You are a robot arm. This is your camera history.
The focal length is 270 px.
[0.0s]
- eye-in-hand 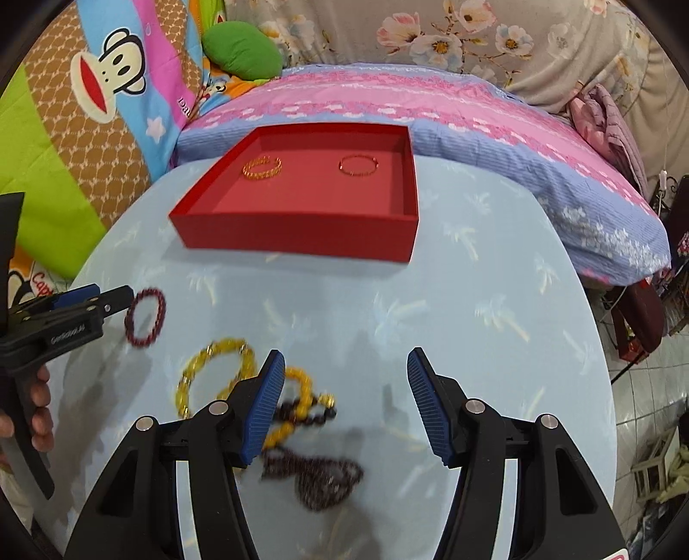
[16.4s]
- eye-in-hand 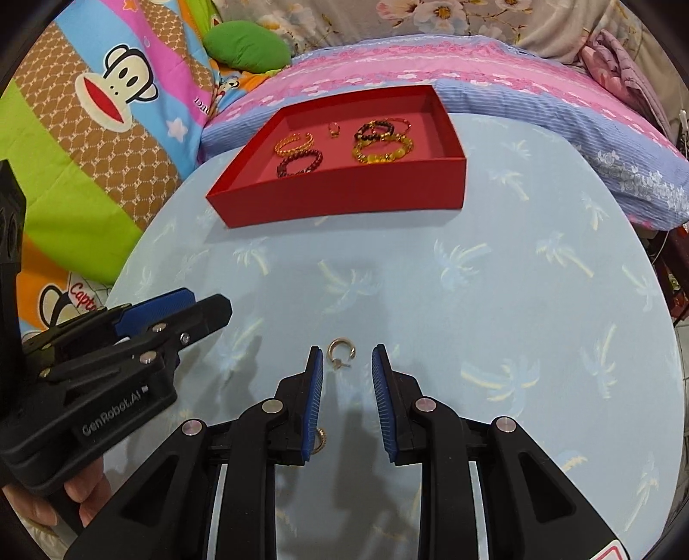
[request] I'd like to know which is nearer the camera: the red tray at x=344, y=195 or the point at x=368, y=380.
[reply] the point at x=368, y=380
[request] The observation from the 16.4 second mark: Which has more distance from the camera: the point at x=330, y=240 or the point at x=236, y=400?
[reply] the point at x=330, y=240
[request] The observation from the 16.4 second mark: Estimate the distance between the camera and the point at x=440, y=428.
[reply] 68 mm
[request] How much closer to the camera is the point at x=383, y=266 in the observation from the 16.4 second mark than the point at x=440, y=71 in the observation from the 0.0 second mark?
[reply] 577 mm
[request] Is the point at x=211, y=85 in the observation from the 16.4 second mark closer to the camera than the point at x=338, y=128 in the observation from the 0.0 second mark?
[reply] nope
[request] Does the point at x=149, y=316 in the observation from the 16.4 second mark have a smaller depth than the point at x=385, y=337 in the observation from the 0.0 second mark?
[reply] yep
